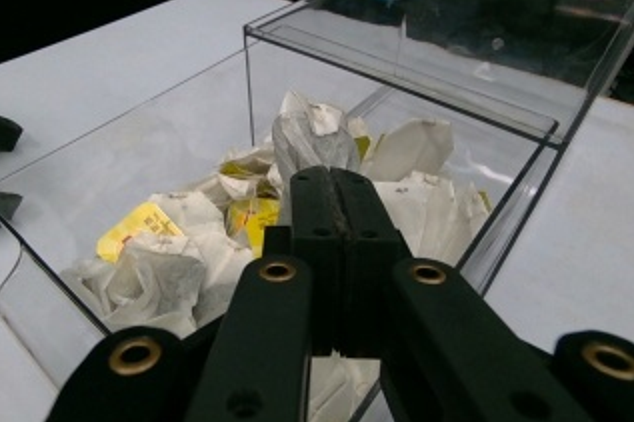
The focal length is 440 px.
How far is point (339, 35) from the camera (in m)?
0.273
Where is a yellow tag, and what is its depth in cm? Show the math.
Location: (147, 219)
Endpoints: (98, 244), (167, 217)
Span in the image = sqrt((167 - 98)**2 + (244 - 217)**2) = 74 px
Real span ~ 3.1 cm
Depth = focal length * real span / span in the image = 440 * 3.1 / 74 = 18.4 cm
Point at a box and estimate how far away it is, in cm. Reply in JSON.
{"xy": [479, 45], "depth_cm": 32.2}
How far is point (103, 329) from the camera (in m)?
0.113
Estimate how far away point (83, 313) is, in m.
0.116
